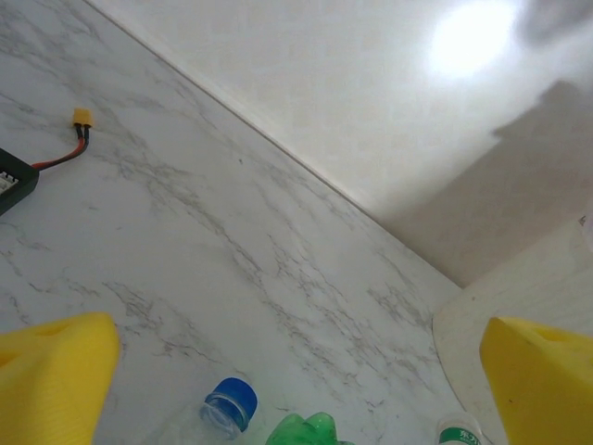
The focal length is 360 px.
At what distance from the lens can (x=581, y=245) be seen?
385mm

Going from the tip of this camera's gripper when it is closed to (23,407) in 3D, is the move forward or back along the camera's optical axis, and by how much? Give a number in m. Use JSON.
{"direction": "back", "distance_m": 0.030}

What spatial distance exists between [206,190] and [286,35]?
228mm

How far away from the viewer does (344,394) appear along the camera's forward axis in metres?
0.335

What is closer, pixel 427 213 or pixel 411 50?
pixel 411 50

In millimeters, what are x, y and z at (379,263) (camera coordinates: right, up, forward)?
(123, -63, 530)

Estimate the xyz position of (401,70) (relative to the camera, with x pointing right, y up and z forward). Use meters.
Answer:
(0.136, 0.192, 0.463)

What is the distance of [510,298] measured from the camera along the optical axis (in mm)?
431

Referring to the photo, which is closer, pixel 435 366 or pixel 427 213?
pixel 435 366

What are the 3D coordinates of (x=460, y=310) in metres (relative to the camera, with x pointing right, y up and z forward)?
(0.224, -0.121, 0.491)

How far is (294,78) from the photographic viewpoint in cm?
48.6

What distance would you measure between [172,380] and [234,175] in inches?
9.74

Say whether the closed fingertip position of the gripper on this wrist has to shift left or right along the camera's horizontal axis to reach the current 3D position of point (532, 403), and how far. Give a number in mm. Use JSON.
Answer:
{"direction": "right", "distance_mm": 50}

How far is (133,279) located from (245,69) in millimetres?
332

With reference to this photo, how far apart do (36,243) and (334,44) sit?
388 mm

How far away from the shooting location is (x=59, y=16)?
1.311 ft

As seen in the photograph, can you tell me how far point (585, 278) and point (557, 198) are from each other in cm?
23.2

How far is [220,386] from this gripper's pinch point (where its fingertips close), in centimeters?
16.4

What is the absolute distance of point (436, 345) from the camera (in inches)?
19.28

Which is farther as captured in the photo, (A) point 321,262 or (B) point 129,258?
(A) point 321,262

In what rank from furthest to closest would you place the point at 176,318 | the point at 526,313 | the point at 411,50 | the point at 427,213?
1. the point at 427,213
2. the point at 411,50
3. the point at 526,313
4. the point at 176,318

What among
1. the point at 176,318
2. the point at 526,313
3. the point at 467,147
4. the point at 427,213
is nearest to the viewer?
the point at 176,318

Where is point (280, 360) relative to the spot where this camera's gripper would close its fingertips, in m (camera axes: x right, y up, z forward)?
(-0.014, -0.091, 0.218)

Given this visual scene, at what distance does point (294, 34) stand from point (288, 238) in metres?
0.255

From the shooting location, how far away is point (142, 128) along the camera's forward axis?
1.233 feet

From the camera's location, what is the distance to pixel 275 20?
44.4cm

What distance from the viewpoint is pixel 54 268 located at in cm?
23.9
